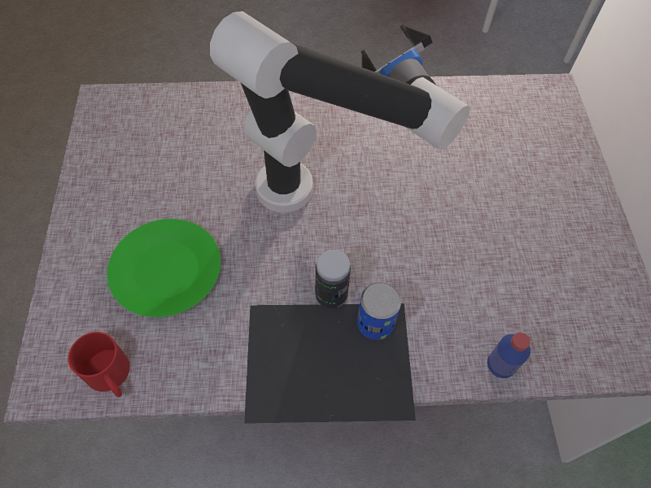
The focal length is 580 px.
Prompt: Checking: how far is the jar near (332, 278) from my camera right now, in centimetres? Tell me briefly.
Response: Roughly 105.7 cm from the viewpoint.

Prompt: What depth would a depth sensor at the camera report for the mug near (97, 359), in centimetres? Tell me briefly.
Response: About 110.2 cm from the camera.

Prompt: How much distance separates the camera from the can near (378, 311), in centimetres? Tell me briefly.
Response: 104.7 cm or so.

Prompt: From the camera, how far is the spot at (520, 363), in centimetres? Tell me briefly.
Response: Roughly 103.4 cm.

